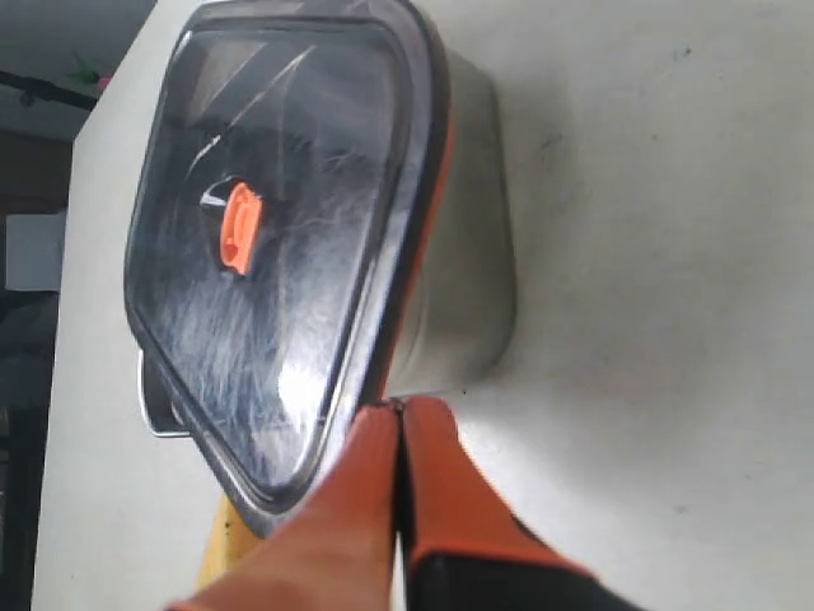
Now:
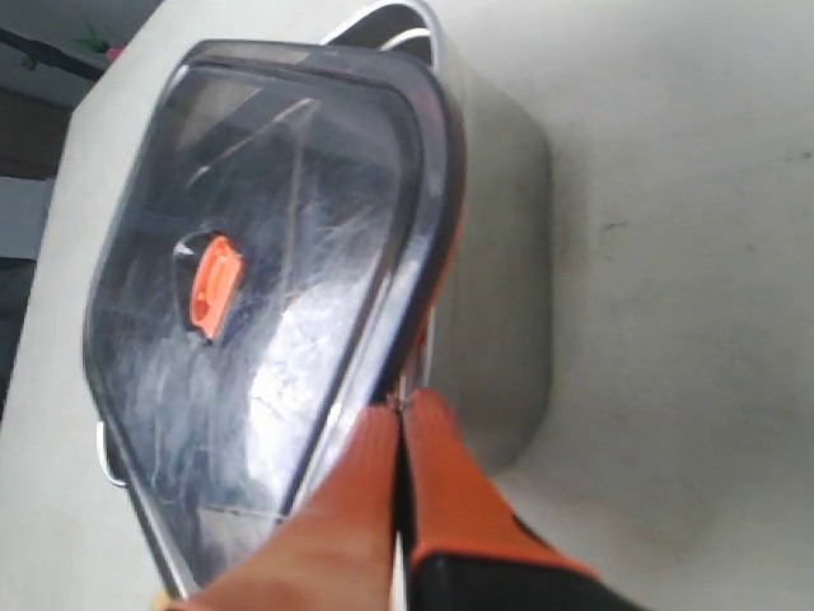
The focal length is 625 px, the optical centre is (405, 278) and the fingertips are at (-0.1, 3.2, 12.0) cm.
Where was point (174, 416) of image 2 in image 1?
[218, 346]
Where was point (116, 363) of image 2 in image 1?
[158, 312]
